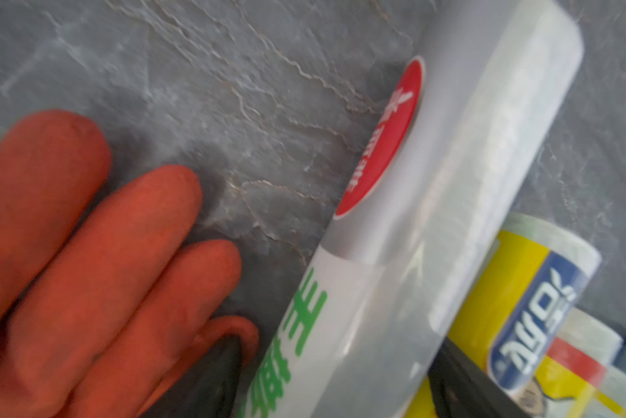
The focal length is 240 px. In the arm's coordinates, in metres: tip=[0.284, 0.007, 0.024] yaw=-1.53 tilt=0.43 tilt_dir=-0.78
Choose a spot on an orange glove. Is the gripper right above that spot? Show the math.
Orange glove: at (109, 327)
Going straight down, the gripper lands at: (318, 327)
Error right in the image ~ -0.068 m
Error up in the image ~ 0.023 m
Image right, in the arm's axes = (cos(yaw), sin(yaw)) = (cos(-1.53), sin(-1.53)) = (0.041, -0.999)
Image up, in the arm's axes = (-sin(yaw), cos(yaw)) = (0.999, 0.041)
Move = error right * image right + error up * image up = -0.068 * (0.041, -0.999) + 0.023 * (0.999, 0.041) = (0.020, 0.069) m
Goal = tip + move = (0.284, 0.007) + (0.020, 0.069) = (0.304, 0.076) m
Distance to move = sqrt(0.020**2 + 0.069**2) = 0.072 m
Lined up (within 0.02 m)? 0.072 >= 0.02, so no
